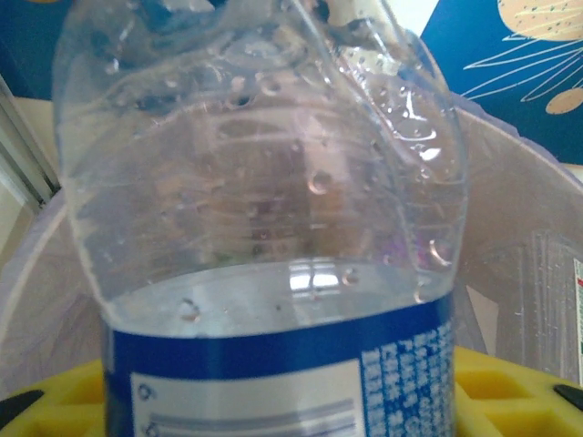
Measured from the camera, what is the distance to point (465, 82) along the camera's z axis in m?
0.351

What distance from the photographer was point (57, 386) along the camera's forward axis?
0.216ft

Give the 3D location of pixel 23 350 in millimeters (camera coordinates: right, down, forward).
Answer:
(-80, 40, 105)

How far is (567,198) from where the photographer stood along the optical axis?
183mm

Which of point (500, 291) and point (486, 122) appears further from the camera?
point (500, 291)

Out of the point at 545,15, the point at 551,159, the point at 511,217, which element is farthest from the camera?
the point at 545,15

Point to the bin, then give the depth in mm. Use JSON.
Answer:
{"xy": [524, 228], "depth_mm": 204}

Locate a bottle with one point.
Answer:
[263, 182]

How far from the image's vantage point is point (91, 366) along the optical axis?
7.3 centimetres

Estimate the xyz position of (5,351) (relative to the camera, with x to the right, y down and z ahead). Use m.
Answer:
(-0.080, 0.037, 0.099)

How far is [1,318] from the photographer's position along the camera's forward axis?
101 millimetres

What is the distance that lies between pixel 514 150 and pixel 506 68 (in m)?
0.199

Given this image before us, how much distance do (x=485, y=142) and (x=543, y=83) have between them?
0.230 meters

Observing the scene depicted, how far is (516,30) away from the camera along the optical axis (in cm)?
30.6

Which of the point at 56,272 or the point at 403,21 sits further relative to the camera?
the point at 403,21

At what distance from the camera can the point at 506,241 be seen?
8.48 inches

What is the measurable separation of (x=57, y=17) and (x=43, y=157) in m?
0.192

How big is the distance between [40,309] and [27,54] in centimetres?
30.7

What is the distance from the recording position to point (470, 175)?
212 millimetres
